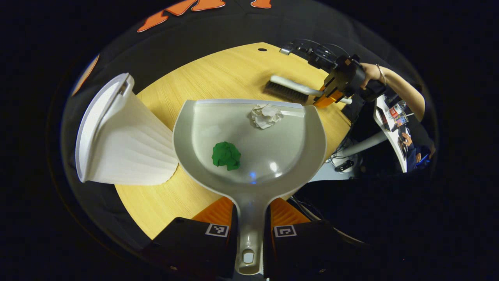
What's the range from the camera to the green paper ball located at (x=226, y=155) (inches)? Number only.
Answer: 6.0
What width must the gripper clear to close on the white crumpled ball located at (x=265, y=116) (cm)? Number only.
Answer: 4.1
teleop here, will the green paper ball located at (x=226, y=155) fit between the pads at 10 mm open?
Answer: No.
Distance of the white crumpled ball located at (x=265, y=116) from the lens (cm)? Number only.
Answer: 16.3
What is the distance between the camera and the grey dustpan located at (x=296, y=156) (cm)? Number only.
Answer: 15.6
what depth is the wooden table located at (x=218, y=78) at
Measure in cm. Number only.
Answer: 34.4
